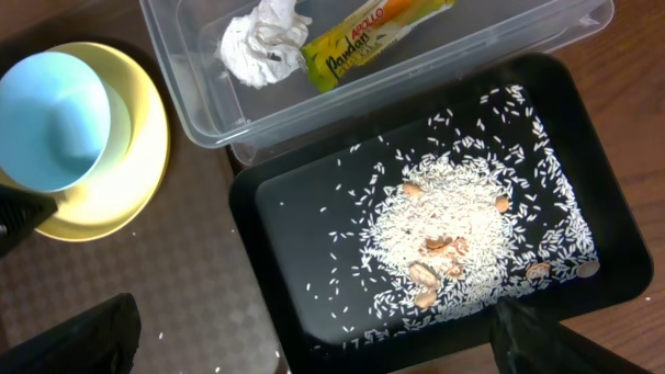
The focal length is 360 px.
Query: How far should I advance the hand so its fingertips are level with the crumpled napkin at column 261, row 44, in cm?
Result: About 23.6 cm.
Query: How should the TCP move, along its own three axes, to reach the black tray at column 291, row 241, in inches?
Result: The fingertips will meet the black tray at column 291, row 241 after a gripper-frame move of 0.7 in to the left, 3.9 in down and 7.9 in forward.
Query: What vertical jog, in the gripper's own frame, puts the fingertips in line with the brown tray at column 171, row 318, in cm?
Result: The up/down offset of the brown tray at column 171, row 318 from the tool axis, in the gripper's frame, is 17.2 cm down.
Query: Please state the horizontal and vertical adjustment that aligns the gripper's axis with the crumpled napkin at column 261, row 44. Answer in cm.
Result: Aligning the claw with the crumpled napkin at column 261, row 44 in the gripper frame takes 4.1 cm to the left and 6.3 cm up.
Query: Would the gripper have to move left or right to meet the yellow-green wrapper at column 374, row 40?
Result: From what I can see, right.
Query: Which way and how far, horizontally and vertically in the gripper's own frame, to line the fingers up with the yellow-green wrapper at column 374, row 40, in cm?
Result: Move the gripper 5.0 cm to the right and 6.7 cm up.
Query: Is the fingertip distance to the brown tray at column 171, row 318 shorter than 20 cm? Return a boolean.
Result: false
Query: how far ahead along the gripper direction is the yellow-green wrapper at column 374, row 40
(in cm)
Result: Approximately 24.1 cm.
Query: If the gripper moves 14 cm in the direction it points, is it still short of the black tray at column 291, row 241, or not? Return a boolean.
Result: true
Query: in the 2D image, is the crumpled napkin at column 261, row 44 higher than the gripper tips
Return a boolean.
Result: True.
